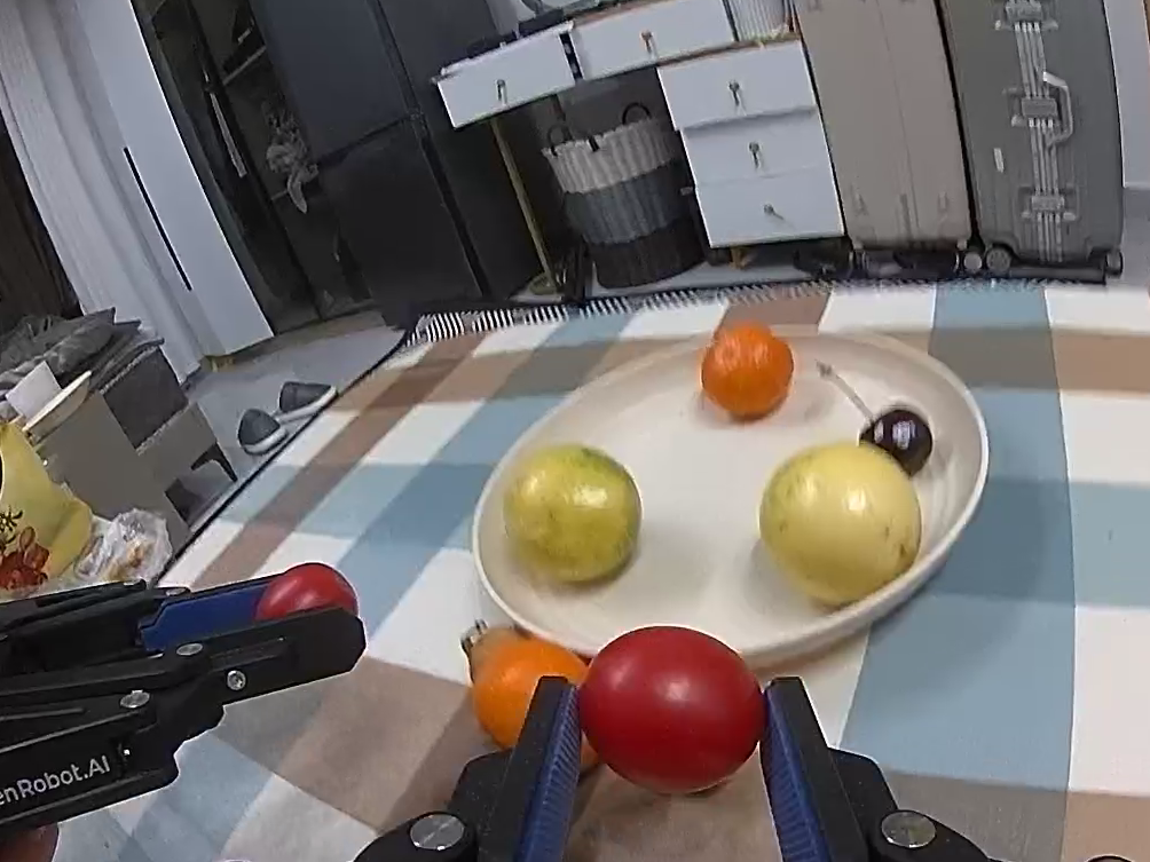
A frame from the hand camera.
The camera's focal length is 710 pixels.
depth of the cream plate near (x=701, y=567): 25.3 cm
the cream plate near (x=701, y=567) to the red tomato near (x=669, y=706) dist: 14.3 cm
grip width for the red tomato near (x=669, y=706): 3.1 cm
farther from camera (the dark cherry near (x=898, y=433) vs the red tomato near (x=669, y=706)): The dark cherry
